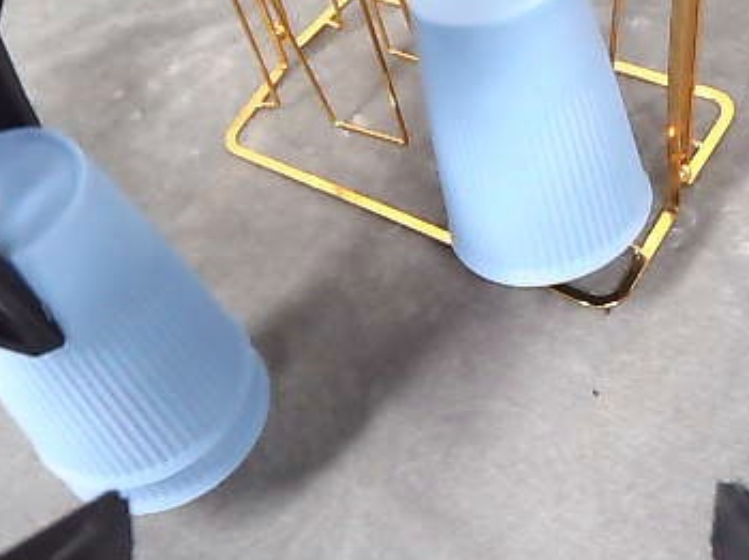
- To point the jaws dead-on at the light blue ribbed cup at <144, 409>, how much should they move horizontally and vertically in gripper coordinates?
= Left by 0.088 m, down by 0.074 m
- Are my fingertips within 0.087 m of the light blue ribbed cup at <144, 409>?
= No
